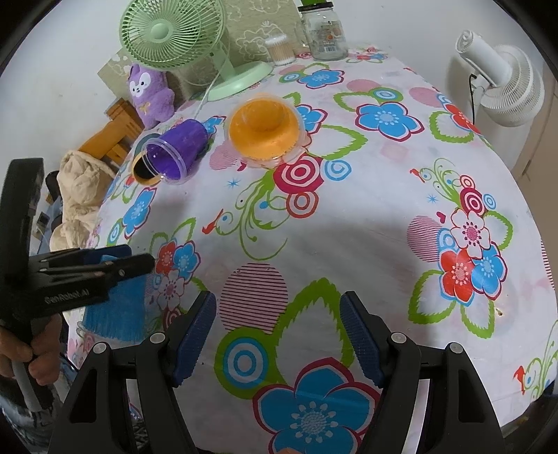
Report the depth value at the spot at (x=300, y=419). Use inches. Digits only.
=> 4.2
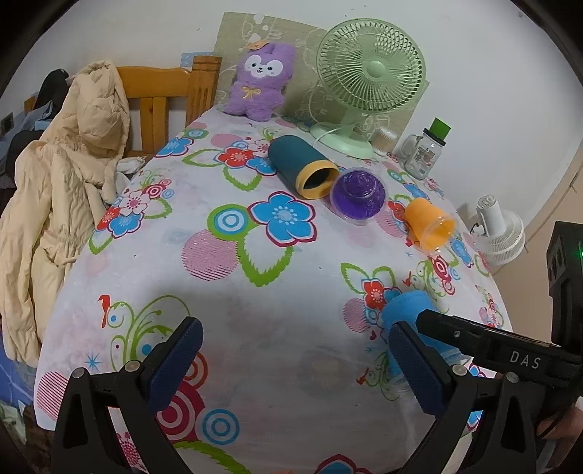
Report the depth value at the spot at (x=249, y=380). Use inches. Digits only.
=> 5.8
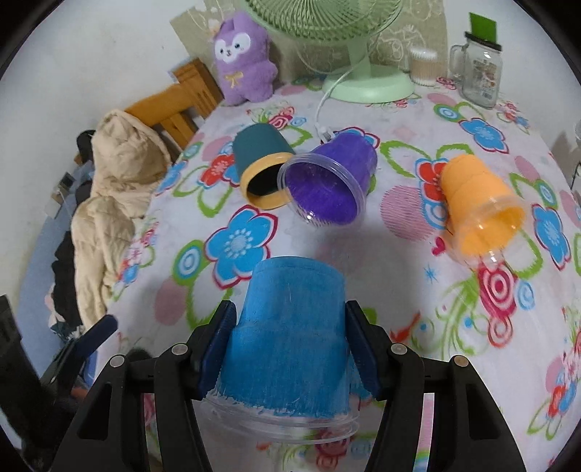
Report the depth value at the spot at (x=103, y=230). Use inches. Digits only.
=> 14.4
